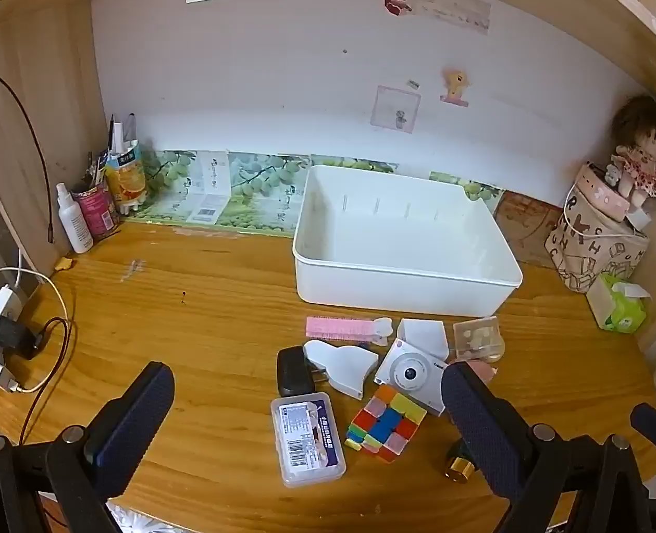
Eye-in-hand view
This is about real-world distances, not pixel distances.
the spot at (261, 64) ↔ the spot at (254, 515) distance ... 60 cm
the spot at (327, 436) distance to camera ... 25 cm
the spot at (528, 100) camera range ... 41 cm
